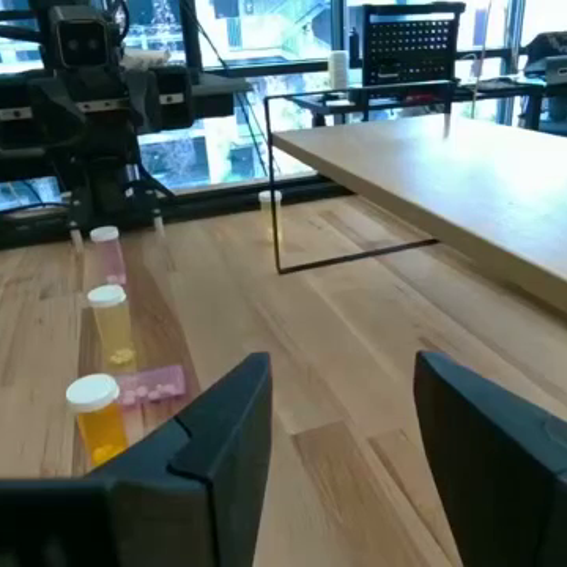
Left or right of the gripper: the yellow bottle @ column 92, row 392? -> left
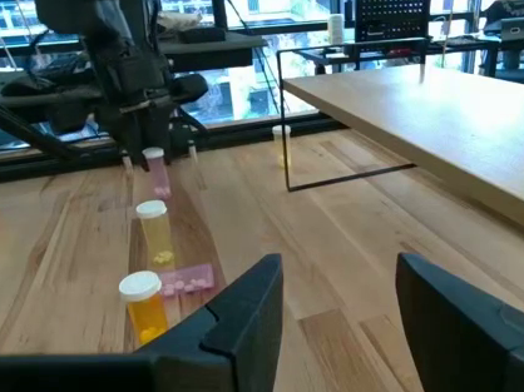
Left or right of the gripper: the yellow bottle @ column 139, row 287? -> left
